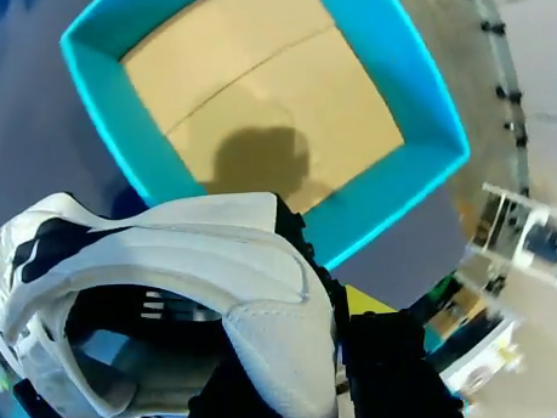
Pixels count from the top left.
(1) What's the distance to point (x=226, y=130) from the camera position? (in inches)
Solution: approximately 12.8in
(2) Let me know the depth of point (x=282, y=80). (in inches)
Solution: approximately 12.2in
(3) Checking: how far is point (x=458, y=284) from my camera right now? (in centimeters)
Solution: approximately 106.4cm
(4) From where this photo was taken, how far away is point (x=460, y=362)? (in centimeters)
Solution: approximately 77.2cm
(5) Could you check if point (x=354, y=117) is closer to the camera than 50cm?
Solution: yes
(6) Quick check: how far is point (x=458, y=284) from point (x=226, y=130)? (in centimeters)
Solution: approximately 134.7cm
